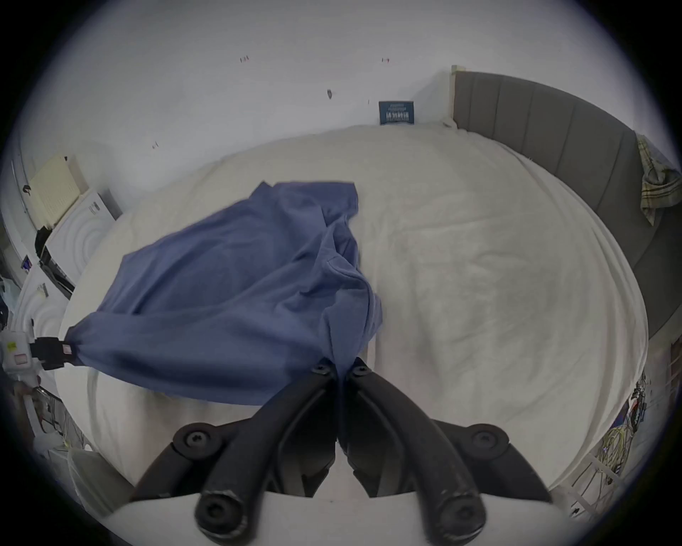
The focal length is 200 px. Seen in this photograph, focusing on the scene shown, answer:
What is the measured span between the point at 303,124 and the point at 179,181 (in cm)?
66.1

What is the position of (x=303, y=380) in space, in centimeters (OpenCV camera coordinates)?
(-1.7, 4.9, 8.3)

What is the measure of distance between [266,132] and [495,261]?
1.033 meters

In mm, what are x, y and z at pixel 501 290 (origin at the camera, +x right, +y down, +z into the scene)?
(192, 21, 192)

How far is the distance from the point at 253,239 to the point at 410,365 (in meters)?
0.270

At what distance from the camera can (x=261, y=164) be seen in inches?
21.62

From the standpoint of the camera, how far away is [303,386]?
7.8 cm

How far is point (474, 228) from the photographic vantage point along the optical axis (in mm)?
254

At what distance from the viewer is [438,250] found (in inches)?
9.45

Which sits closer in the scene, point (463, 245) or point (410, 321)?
point (410, 321)

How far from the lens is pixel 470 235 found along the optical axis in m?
0.247

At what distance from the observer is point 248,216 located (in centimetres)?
32.9

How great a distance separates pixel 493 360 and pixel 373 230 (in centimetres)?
22.1

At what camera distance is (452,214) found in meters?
0.277

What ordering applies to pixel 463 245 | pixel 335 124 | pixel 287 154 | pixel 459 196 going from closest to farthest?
pixel 463 245 < pixel 459 196 < pixel 287 154 < pixel 335 124

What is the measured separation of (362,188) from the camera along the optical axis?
0.351 m

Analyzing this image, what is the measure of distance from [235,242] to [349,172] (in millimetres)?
275

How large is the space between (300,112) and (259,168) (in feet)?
1.580

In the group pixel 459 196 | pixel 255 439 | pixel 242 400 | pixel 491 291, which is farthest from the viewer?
pixel 459 196

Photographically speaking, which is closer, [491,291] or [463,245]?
[491,291]

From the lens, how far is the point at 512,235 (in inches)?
9.25

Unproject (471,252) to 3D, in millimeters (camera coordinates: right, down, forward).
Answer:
(172, -27, 230)

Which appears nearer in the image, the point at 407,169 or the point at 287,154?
the point at 407,169
